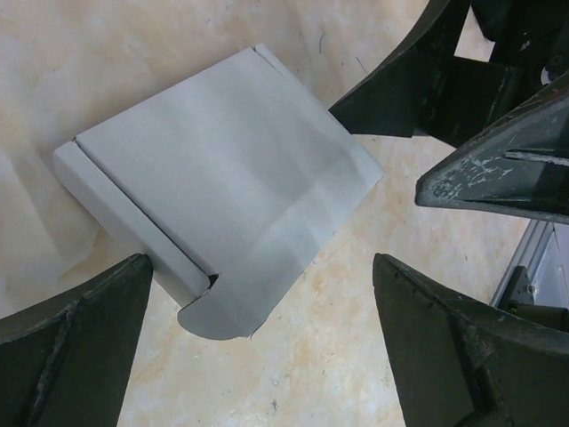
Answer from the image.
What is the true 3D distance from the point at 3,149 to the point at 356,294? 25.1 cm
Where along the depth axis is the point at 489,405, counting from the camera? 7.5 cm
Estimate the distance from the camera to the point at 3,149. 14.7 cm
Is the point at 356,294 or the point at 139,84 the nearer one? the point at 139,84
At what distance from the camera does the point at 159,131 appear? 16.1 cm
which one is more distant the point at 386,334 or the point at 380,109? the point at 380,109
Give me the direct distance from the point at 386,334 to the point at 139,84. 16.2 cm
